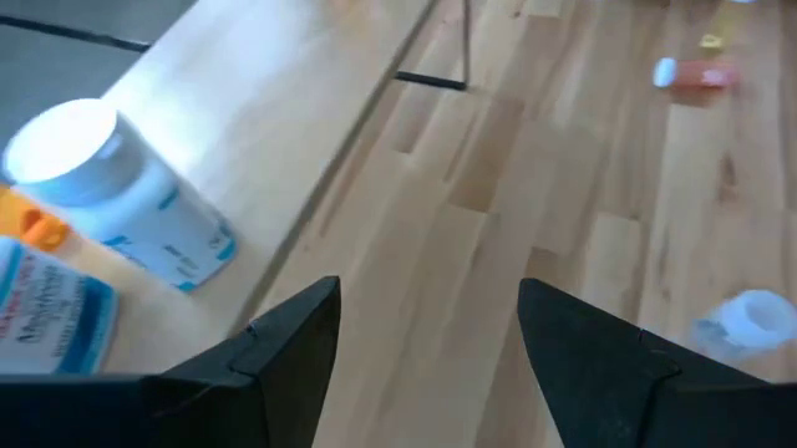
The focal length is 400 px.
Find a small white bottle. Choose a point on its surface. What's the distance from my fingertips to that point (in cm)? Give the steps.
Where the fingertips would meet: pixel (438, 298), depth ≈ 11.0 cm
Small white bottle: pixel (81, 162), depth ≈ 13.2 cm
Ahead = object depth - fingertip depth = 13.2 - 11.0 = 2.2 cm
Right of the fingertips ≈ -11.6 cm
Down from the fingertips ≈ -4.1 cm
Distance = sqrt(ahead^2 + right^2 + down^2) = sqrt(2.2^2 + (-11.6)^2 + (-4.1)^2) = 12.5 cm
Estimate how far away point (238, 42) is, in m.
0.29
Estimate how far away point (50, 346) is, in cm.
15.8
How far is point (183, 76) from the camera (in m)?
0.28
